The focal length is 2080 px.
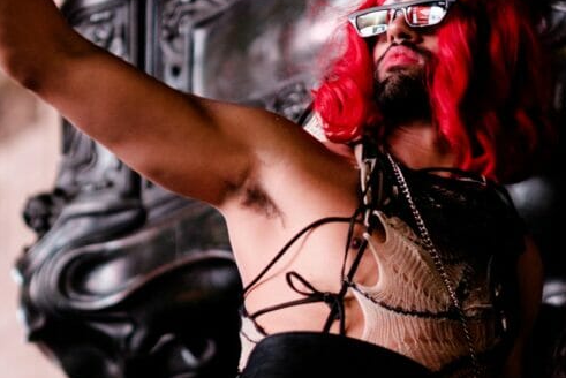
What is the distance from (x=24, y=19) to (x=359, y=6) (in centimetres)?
75

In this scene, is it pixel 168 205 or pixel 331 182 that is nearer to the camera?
pixel 331 182

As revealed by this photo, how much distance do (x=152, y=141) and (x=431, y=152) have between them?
0.64m

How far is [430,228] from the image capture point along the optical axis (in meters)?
3.90

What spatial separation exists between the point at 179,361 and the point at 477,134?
59.1 inches

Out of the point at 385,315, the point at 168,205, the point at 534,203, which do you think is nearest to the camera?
the point at 385,315

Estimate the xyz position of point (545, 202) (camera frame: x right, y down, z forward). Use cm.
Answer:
(57, 3, 451)

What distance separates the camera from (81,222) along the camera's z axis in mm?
5525

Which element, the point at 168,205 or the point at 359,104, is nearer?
the point at 359,104

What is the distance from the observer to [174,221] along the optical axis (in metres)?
5.29

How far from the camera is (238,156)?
154 inches

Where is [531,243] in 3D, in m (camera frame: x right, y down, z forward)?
(0.51, 0.11, 4.27)

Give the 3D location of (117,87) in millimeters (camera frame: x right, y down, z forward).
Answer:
(-308, -189, 3843)

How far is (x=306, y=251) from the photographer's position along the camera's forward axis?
12.6 ft

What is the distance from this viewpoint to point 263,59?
525cm

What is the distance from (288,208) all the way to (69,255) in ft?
5.69

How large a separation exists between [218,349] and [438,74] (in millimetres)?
1449

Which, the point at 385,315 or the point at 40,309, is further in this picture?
the point at 40,309

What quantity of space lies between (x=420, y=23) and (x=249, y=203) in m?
0.55

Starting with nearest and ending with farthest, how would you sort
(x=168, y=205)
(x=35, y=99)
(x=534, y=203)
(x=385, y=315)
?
(x=385, y=315) < (x=534, y=203) < (x=168, y=205) < (x=35, y=99)

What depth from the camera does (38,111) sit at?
25264 mm

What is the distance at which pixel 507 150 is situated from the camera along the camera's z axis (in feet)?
14.0

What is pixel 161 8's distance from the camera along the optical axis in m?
5.65
